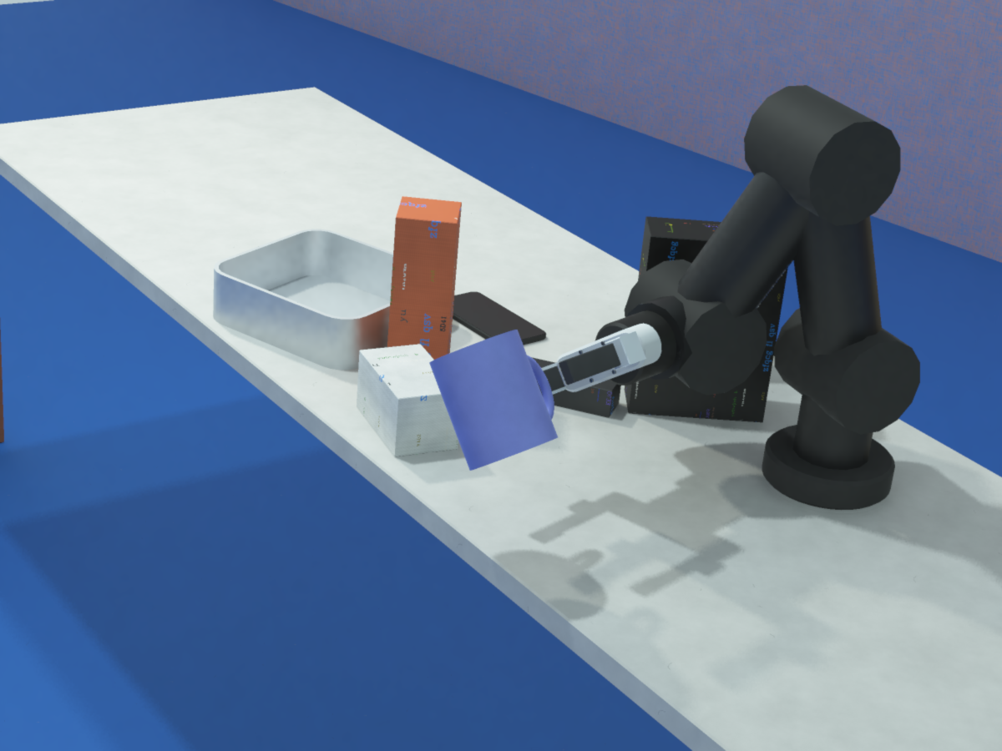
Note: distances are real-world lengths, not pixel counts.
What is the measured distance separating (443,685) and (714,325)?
1.244 m

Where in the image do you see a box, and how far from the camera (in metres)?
(403,400), 2.010 metres

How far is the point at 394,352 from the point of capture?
2.110m

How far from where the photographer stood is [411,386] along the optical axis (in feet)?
6.677

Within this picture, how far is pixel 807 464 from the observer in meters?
2.028

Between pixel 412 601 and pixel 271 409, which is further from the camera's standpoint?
pixel 271 409

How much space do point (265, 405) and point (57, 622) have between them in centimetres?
88.1

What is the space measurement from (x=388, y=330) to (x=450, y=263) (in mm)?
112

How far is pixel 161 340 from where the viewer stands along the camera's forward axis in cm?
410.1

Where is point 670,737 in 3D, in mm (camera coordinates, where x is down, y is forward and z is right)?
(567, 2946, 266)

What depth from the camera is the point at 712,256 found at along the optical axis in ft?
6.358

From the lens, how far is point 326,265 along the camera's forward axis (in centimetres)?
246.0

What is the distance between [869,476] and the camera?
201.5cm

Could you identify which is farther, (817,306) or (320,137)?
(320,137)

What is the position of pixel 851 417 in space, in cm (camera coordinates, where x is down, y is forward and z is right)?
(4.4, 196.8, 36.7)

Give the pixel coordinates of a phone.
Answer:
(492, 318)

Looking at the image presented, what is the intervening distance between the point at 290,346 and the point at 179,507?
1287 millimetres

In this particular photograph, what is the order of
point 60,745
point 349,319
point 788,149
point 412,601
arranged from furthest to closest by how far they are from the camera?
1. point 412,601
2. point 60,745
3. point 349,319
4. point 788,149

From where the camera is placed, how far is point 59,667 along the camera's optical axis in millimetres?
2976
